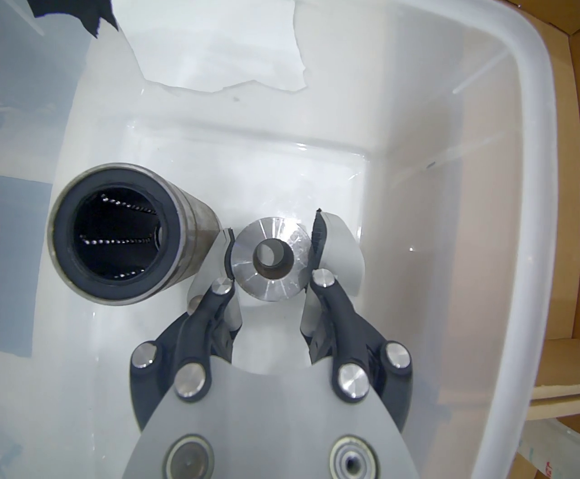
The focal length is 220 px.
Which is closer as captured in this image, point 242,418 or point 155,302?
point 242,418

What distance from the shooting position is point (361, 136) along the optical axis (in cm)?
13.4

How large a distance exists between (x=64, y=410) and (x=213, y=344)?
6.58 inches

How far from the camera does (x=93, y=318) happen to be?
13.8 centimetres

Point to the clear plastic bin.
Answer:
(520, 227)

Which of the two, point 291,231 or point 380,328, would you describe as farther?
point 380,328

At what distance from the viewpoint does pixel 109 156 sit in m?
0.141

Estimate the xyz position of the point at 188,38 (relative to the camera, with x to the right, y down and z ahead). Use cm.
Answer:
(-6.8, -14.1, 15.0)

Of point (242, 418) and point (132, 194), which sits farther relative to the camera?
point (132, 194)

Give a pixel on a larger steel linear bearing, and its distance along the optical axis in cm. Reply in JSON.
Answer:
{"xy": [192, 227], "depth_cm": 8.3}

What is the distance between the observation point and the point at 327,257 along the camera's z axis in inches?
3.86

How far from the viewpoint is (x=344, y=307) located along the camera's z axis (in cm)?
7.8

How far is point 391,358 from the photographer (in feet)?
0.218

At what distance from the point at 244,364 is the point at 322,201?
0.123 m

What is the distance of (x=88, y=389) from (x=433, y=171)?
245mm

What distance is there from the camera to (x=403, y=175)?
0.392 feet

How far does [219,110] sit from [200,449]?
0.147 metres

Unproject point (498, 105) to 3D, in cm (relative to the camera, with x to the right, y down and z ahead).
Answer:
(7.4, -4.3, 6.6)

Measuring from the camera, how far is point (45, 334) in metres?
0.134

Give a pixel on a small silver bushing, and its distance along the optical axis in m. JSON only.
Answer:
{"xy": [247, 266], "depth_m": 0.096}
